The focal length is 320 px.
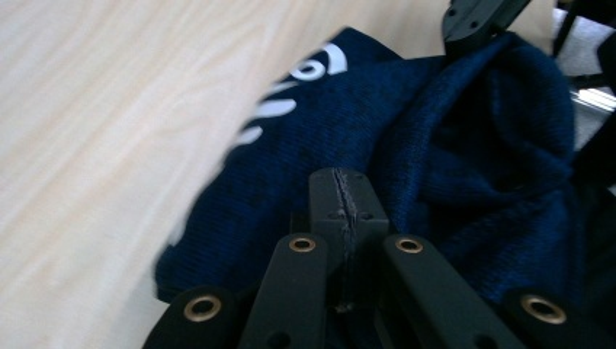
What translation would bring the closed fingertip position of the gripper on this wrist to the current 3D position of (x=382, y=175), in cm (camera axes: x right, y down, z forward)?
(1.8, -0.7, 0.4)

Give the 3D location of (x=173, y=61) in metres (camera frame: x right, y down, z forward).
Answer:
(-0.099, -0.083, 0.231)

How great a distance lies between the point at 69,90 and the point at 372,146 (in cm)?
20.8

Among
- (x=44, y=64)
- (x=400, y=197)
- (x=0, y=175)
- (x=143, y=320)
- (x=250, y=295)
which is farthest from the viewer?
(x=44, y=64)

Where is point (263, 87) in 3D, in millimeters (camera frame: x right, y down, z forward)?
(-33, -63, 231)

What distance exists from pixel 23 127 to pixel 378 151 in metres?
0.218

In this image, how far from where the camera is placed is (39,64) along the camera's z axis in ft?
0.710

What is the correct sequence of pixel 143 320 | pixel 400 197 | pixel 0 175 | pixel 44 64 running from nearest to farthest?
1. pixel 400 197
2. pixel 143 320
3. pixel 0 175
4. pixel 44 64

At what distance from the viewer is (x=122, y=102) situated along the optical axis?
0.211 metres

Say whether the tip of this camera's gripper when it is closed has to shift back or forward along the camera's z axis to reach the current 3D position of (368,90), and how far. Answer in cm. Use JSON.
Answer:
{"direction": "forward", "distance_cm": 2.6}

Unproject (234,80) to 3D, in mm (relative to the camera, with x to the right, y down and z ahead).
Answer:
(-54, -69, 230)

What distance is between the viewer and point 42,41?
22.5 centimetres

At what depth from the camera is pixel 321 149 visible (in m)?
0.121

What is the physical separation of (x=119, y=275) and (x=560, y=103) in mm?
226

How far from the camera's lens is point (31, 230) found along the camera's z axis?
0.562 ft

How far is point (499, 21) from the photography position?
0.466 feet

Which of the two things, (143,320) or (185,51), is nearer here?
(143,320)

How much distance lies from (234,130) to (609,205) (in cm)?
36.0

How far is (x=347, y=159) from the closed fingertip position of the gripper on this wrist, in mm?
16

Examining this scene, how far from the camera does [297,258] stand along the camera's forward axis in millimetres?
67

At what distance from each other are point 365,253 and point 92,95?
22.0 centimetres

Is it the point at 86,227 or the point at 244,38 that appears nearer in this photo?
the point at 86,227

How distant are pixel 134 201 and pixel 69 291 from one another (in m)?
0.055

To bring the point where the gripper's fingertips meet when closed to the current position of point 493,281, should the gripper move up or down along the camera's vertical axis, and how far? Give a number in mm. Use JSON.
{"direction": "down", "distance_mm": 26}

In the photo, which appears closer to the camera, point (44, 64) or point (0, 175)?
point (0, 175)

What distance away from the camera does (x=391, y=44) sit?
0.869 feet

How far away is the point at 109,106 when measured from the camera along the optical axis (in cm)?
20.9
